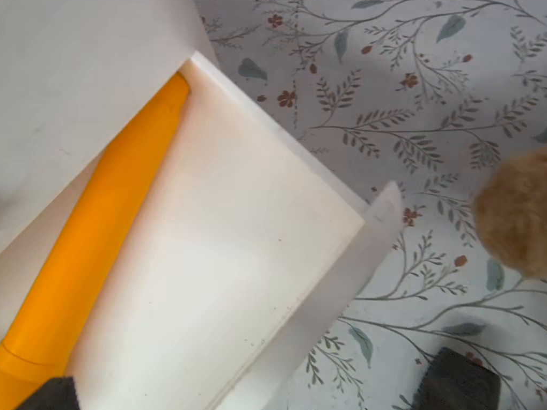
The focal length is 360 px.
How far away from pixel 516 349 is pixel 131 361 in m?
0.26

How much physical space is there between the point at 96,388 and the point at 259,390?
12.7 centimetres

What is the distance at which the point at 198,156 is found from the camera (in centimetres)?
22.8

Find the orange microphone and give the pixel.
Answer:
[93, 237]

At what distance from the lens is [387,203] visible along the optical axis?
0.15 metres

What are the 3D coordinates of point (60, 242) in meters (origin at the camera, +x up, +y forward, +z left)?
(-0.019, 0.195, 0.121)

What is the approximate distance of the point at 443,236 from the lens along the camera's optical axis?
293mm

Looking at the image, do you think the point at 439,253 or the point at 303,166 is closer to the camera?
the point at 303,166

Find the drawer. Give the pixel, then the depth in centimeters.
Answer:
(239, 243), 22.1 centimeters

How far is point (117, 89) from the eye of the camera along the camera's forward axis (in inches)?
5.96

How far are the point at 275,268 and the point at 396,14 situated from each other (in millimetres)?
261

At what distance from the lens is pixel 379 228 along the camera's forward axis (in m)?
0.15

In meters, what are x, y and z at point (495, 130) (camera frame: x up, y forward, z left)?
(0.057, 0.307, -0.179)

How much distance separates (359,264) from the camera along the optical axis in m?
0.15

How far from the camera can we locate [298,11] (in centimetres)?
35.4

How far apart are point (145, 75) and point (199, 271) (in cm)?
11.2

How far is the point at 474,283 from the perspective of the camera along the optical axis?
283 millimetres

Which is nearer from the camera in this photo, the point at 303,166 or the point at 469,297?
the point at 303,166

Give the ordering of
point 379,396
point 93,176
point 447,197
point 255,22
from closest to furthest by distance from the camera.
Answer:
point 93,176, point 379,396, point 447,197, point 255,22
